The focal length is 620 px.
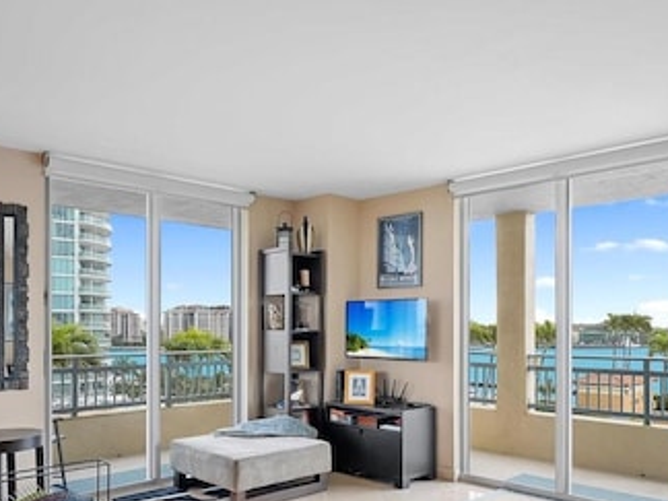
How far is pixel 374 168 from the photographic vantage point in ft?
15.6

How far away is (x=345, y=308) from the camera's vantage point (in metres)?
5.67

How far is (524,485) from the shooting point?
462 centimetres

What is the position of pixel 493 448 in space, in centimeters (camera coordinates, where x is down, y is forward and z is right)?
(172, 526, 138)

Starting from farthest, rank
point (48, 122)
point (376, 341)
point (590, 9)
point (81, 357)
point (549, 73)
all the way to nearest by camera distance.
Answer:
point (376, 341)
point (81, 357)
point (48, 122)
point (549, 73)
point (590, 9)

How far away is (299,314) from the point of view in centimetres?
562

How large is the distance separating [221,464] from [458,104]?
8.94 feet

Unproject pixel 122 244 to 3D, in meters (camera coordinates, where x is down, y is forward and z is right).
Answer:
(-0.04, 4.71, -1.63)

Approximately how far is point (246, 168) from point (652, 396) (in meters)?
3.43

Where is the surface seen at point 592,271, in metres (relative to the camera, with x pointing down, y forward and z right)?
(0.17, 4.56, 1.85)

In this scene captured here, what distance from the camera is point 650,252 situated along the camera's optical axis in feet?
14.3

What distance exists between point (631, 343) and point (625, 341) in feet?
0.14

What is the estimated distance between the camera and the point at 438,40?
271cm

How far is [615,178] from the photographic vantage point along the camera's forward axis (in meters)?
4.50

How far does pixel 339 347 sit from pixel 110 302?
2.08 metres

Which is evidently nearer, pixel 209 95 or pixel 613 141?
pixel 209 95

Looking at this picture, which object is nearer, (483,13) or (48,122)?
(483,13)

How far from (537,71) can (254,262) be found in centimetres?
312

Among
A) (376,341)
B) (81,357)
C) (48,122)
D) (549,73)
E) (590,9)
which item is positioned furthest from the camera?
(376,341)

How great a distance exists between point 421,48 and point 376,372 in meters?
3.30

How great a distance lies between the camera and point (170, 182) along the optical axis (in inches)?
193

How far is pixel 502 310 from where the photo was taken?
518cm

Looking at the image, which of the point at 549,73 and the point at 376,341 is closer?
the point at 549,73
